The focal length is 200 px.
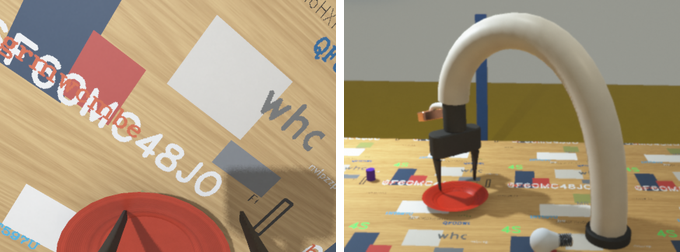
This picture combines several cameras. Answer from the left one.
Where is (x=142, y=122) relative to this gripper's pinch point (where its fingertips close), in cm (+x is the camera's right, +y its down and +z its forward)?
(-3.2, -7.6, -0.8)

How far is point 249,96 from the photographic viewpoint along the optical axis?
143mm

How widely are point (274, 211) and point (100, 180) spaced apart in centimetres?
15.4

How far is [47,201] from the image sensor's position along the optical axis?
0.180m

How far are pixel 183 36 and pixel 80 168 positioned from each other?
13.2 centimetres

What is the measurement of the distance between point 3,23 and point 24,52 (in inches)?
0.82

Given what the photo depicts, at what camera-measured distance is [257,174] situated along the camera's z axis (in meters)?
0.160

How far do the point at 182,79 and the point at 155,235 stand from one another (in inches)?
5.46

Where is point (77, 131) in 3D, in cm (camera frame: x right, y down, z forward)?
(-7.0, 0.4, 15.9)

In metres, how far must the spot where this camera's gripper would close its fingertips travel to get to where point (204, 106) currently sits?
0.090

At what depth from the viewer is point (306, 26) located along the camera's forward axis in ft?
0.418

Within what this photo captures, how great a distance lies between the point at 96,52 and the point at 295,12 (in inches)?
5.37

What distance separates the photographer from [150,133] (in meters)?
0.156

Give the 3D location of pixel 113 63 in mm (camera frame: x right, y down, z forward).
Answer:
(-38, -44, 143)

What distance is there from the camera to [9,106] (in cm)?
15.7

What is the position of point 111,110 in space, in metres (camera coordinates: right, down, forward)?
(-0.043, -0.012, 0.152)

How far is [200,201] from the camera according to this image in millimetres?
170

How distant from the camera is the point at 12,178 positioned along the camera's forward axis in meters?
0.175

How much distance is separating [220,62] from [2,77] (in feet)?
0.517

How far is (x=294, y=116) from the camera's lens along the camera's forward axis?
5.69 inches
